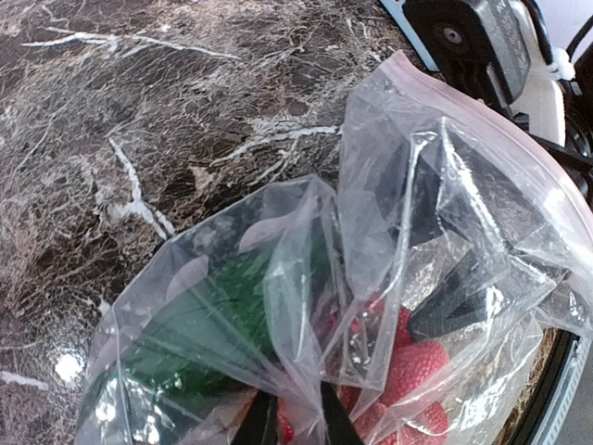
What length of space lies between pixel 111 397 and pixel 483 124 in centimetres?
19.2

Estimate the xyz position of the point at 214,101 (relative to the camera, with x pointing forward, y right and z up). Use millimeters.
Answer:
(191, -48, 79)

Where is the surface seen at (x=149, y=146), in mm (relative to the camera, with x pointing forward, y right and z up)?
(170, -81, 45)

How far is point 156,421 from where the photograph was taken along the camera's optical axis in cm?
12.1

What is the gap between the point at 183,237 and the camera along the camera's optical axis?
0.165 metres

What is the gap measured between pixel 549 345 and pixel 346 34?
402mm

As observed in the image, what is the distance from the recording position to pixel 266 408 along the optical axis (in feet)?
0.238

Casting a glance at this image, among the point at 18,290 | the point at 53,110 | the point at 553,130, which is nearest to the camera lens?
the point at 553,130

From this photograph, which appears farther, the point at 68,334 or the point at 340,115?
the point at 340,115

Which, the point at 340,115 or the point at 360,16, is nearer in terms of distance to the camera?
the point at 340,115

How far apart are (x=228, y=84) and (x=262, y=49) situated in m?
0.047

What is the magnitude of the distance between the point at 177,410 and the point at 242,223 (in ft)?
0.344

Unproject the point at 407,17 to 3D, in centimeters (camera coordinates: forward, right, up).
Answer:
(9.9, 4.6, 8.0)

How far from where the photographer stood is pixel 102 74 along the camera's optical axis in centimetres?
16.8

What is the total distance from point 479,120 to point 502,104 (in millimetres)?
27

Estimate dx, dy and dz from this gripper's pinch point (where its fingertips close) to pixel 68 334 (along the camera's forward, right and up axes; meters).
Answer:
(0.039, -0.117, -0.004)

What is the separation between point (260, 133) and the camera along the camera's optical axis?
19.6cm

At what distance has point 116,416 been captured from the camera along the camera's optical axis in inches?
4.76

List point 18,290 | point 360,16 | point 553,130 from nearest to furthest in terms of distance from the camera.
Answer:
point 553,130 → point 18,290 → point 360,16

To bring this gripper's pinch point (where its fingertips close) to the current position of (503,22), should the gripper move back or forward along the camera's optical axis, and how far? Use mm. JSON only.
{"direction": "back", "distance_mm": 20}

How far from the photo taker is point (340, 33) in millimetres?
250

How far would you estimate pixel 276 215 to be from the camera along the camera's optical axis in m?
0.186

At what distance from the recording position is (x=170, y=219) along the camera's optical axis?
0.165 meters

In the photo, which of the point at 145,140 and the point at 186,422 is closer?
the point at 186,422

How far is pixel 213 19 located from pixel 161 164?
0.131 m

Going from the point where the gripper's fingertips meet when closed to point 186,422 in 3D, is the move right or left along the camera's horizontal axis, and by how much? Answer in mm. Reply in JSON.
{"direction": "left", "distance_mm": 50}

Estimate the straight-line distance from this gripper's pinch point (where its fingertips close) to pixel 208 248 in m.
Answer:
0.098
